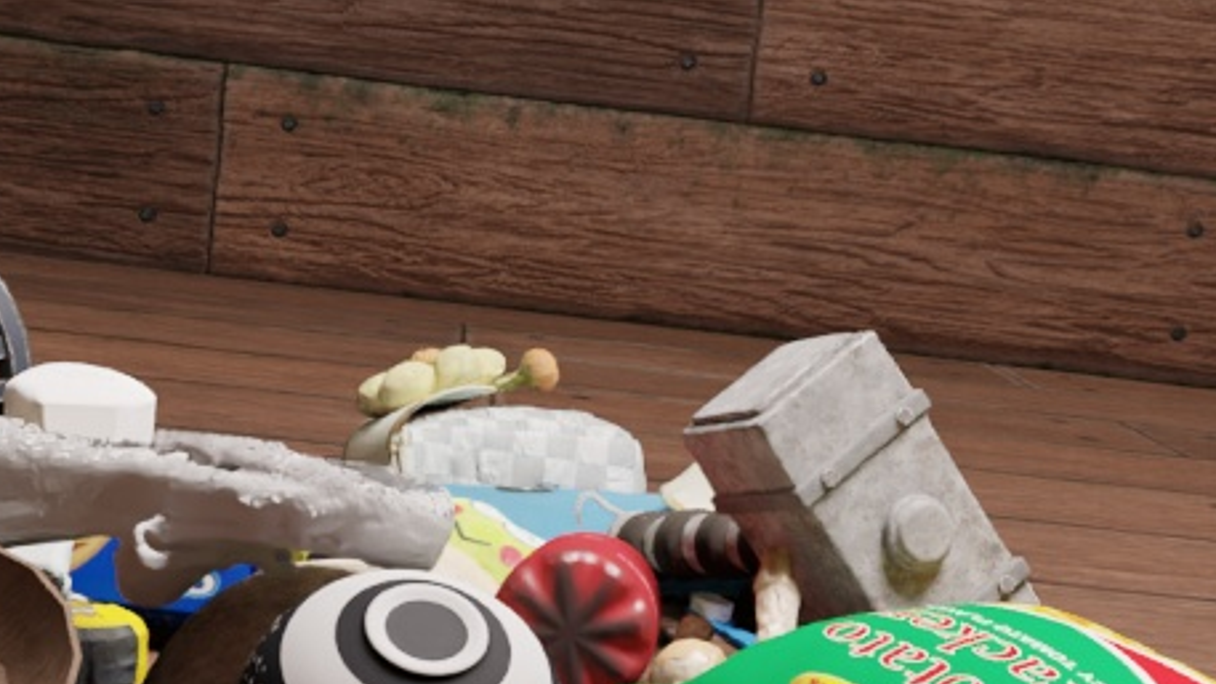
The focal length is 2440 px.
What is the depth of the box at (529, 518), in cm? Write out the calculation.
Endpoints: (441, 566), (759, 563)
True size ~ 18.1 cm
Size in pixels = sqrt((759 - 441)**2 + (566 - 563)**2) = 318 px
Depth = focal length * true size / size in pixels = 2440 * 18.1 / 318 = 138.9 cm
